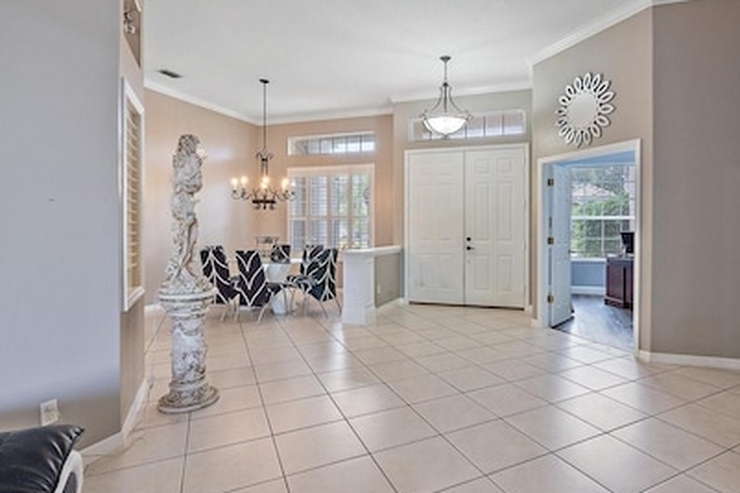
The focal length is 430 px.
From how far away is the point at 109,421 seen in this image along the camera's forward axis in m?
2.58

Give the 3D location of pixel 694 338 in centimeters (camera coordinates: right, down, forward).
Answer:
(281, 79, 340)

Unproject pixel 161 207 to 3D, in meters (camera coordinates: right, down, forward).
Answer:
(-2.84, -0.57, 6.58)

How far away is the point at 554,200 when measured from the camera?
479cm

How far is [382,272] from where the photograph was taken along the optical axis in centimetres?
609

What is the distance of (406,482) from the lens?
213 centimetres

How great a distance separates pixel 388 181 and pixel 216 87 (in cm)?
284

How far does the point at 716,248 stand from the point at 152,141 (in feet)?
22.2

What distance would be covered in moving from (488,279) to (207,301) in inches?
155

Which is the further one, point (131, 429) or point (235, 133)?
point (235, 133)

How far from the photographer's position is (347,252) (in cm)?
548

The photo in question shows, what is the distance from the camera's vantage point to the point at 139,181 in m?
3.13

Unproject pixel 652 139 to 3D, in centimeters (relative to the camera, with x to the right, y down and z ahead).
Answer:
(246, -93, 341)

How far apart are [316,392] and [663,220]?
3196 mm

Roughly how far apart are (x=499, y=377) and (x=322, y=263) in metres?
3.20

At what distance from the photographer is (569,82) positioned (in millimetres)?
4260

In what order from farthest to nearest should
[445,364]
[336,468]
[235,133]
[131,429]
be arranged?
[235,133] > [445,364] > [131,429] > [336,468]

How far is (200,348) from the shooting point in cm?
321

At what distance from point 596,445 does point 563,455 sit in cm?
24

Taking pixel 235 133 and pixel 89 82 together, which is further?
pixel 235 133

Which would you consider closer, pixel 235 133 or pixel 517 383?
pixel 517 383

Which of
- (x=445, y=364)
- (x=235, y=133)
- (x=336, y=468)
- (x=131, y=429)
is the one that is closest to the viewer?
(x=336, y=468)

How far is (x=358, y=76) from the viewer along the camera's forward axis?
5728mm
